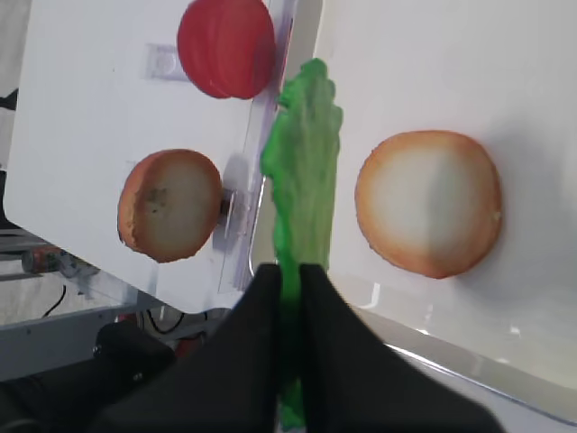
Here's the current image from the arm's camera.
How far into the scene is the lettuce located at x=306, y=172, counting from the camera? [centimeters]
12.0 centimeters
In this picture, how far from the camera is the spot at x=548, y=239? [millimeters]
262 millimeters
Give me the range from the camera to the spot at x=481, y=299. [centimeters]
28.1 centimeters
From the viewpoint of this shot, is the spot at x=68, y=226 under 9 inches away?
Nope
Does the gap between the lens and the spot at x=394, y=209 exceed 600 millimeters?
Nope
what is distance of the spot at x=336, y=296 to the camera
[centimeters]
9.8 centimeters
